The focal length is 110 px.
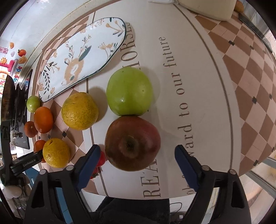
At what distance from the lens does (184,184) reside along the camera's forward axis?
12.8 cm

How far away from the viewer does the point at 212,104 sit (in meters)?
0.12

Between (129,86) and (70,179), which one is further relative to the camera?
(129,86)

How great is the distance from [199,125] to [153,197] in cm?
13.7

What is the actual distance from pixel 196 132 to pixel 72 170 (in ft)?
0.49

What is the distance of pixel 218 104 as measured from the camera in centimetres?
12.1

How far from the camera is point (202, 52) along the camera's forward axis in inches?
5.00

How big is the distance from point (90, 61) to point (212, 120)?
23.0 centimetres

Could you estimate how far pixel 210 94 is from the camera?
0.12 meters

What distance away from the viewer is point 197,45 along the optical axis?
128 millimetres

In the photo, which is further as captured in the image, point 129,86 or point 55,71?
point 55,71

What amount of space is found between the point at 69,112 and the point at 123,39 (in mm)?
131

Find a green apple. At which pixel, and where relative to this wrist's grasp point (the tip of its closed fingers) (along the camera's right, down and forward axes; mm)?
(129, 91), offset (-9, -62, -24)

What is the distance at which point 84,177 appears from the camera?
0.07 m

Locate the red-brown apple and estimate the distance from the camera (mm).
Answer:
(132, 152), 92 mm

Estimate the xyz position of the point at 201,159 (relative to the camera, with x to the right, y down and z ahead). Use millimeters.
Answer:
(92, 61, 125)

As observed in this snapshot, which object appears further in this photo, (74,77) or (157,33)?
(74,77)

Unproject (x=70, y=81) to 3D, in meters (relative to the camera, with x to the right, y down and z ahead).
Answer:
(-0.136, -0.071, 0.177)

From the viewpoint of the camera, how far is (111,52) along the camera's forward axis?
153mm
